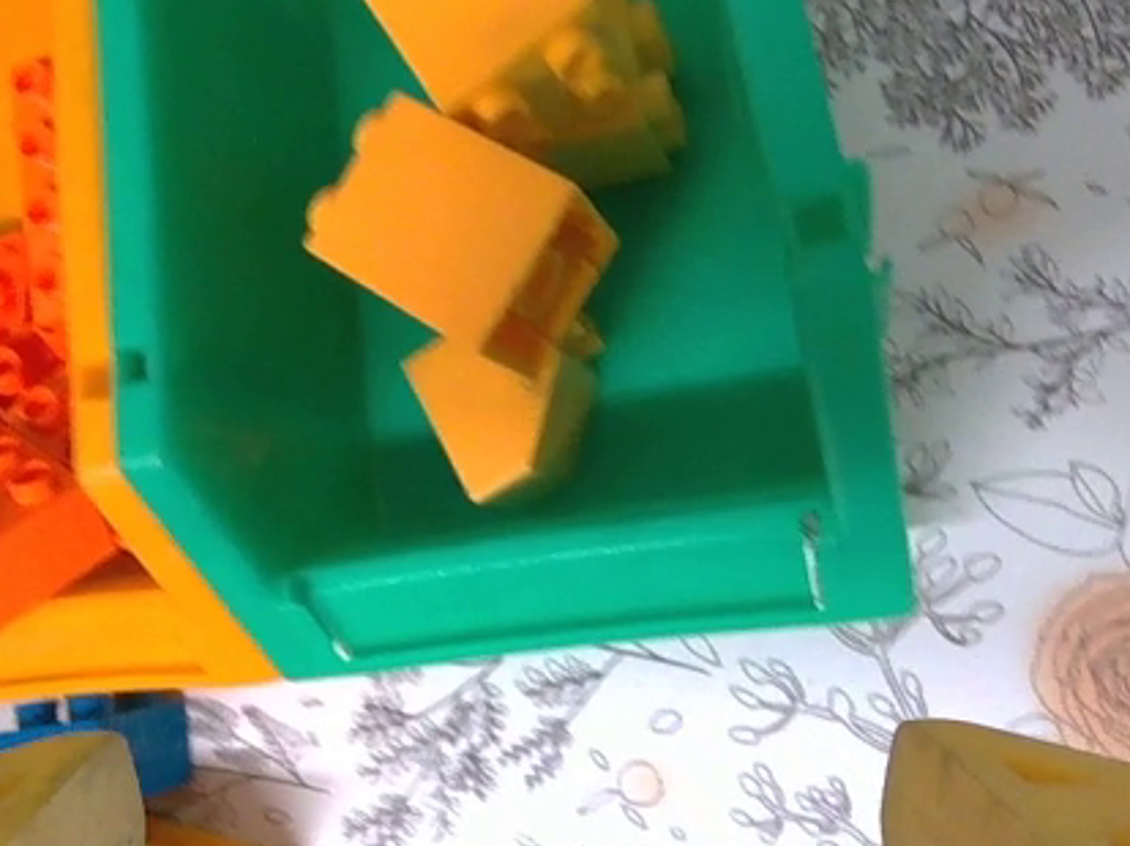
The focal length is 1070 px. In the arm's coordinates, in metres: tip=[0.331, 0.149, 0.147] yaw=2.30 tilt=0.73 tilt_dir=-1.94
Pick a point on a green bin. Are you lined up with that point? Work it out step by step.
Green bin: pixel (547, 601)
Spot straight below the gripper: (752, 667)
Gap right in the image ≈ -0.029 m
Gap up in the image ≈ 0.014 m
Image right, in the arm's axes = (cos(yaw), sin(yaw)) = (cos(2.30), sin(2.30)) = (-0.666, 0.746)
Image up, in the arm's axes = (-sin(yaw), cos(yaw)) = (-0.746, -0.666)
Move = gap right · image right + gap up · image up = -0.029 · (-0.666, 0.746) + 0.014 · (-0.746, -0.666) = (0.009, -0.031) m
Goal = tip + move = (0.331, 0.149) + (0.009, -0.031) = (0.340, 0.118) m
Length of the move = √(0.009² + (-0.031)²) = 0.032 m
Lined up (within 0.02 m)? 0.032 ≥ 0.02, so no
